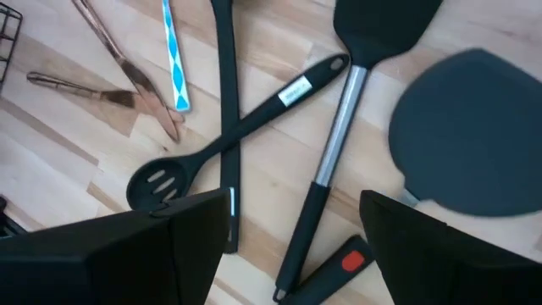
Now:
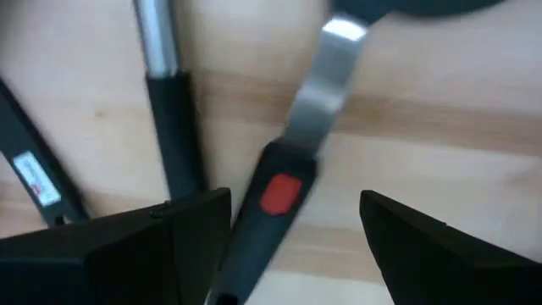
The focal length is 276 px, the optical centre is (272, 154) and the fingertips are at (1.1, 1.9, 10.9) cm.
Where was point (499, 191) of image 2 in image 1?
out of view
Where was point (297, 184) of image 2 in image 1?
[362, 259]
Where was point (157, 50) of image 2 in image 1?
[323, 173]
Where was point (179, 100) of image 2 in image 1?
[321, 197]
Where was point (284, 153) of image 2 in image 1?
[360, 241]
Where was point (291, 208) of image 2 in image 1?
[355, 270]
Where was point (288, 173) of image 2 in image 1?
[359, 251]
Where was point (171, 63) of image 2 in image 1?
[326, 179]
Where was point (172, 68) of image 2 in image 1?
[325, 182]
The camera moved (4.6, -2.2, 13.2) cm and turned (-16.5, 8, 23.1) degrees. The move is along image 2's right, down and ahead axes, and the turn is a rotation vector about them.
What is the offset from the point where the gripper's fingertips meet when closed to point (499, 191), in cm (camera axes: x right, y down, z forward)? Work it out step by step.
In image 1: out of view, so can't triangulate
Depth by eye ≈ 13.9 cm
Right of the camera ≈ 11.6 cm
Down from the camera ≈ 1.9 cm
Offset = (right, down, depth) − fingertips = (11.6, 1.9, 13.9) − (1.1, 1.9, 10.9) = (10.5, 0.0, 3.0) cm
Between the fingers? no
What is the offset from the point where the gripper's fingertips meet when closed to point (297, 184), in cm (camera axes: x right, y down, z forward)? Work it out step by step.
In image 1: (362, 259)
Lens distortion: small
Corrected for the turn = (362, 259) rotated by (16.5, -8, -23.1) degrees = (334, 143)
Disparity in y = 143 − 184 = -41 px
Pixels from centre = 143 − 154 = -11 px
Depth = (focal length × move down − pixels from centre × move ahead) ÷ disparity = (276 × (-2.2) − (-11) × 13.2) ÷ (-41) = (-607.2 − (-145.2)) ÷ (-41) = -462 ÷ (-41) = 11.3 cm
Right of the camera = (x − centre x) × depth ÷ focal length = (297 − 272) × 11.3 ÷ 276 = 1.0 cm
Down from the camera = (y − centre y) × depth ÷ focal length = (184 − 154) × 11.3 ÷ 276 = 1.2 cm
Offset = (right, down, depth) − fingertips = (1.0, 1.2, 11.3) − (1.1, 1.9, 10.9) = (-0.1, -0.7, 0.4) cm
Between the fingers? maybe
